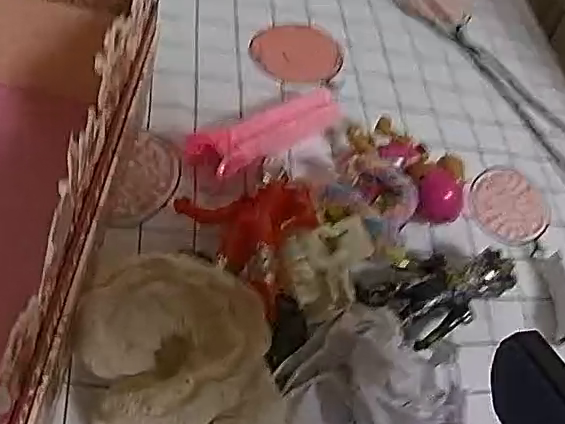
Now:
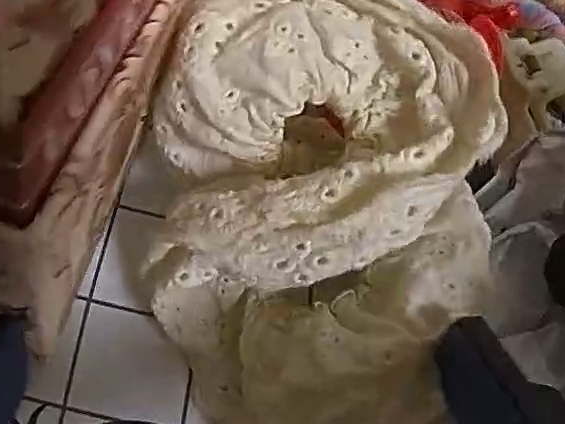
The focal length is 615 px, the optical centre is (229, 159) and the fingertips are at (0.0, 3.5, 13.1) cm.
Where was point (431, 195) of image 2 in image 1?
[233, 384]
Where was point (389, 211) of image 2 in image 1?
[207, 398]
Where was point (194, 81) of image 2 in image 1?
[97, 341]
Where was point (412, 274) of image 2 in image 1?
out of view
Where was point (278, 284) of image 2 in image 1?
out of view
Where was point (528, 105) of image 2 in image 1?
[330, 278]
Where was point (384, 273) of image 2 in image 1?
out of view
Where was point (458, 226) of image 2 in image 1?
[261, 393]
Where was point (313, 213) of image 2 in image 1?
[173, 403]
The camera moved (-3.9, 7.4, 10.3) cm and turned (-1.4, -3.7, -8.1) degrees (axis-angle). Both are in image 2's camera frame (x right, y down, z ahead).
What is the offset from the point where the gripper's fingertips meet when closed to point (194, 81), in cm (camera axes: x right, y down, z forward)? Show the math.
Match in image 1: (97, 341)
Lens distortion: small
Without the rotation = (97, 341) rotated by (1.4, 3.7, 8.1) degrees = (116, 305)
Shift in y = 305 - 81 = 224 px
Pixels from centre = 305 - 159 = 146 px
Depth = (focal length × move down - pixels from centre × move ahead) / shift = (615 × 7.4 - 146 × 10.3) / 224 = (4551 - 1503.8) / 224 = 3047.2 / 224 = 13.6 cm
Right of the camera = (x - centre x) × depth / focal length = (194 - 229) × 13.6 / 615 = -0.8 cm
Down from the camera = (y - centre y) × depth / focal length = (81 - 159) × 13.6 / 615 = -1.7 cm
Offset = (right, down, depth) - fingertips = (-0.8, -1.7, 13.6) - (0.0, 3.5, 13.1) = (-0.8, -5.2, 0.5) cm
Between the fingers? no
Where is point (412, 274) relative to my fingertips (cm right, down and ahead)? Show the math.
Match in image 1: out of view, so can't triangulate
Depth ≈ 12.3 cm
Right of the camera ≈ 3.8 cm
Down from the camera ≈ 2.4 cm
Offset = (right, down, depth) - fingertips = (3.8, 2.4, 12.3) - (0.0, 3.5, 13.1) = (3.8, -1.1, -0.8) cm
Between the fingers? maybe
